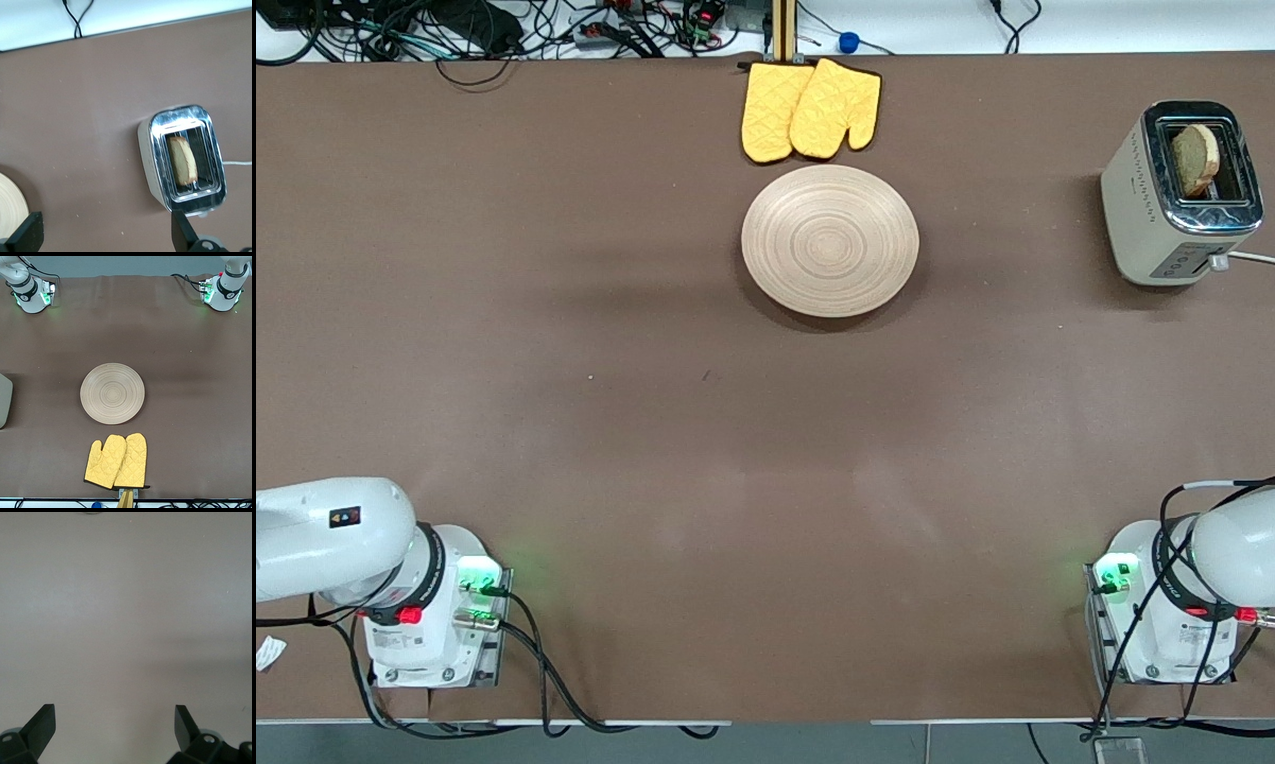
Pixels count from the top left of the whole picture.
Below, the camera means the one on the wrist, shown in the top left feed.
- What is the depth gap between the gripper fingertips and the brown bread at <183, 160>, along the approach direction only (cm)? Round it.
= 29
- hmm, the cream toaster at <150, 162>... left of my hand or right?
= right
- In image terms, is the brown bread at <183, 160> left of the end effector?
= No
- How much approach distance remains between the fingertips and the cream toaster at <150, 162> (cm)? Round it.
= 36
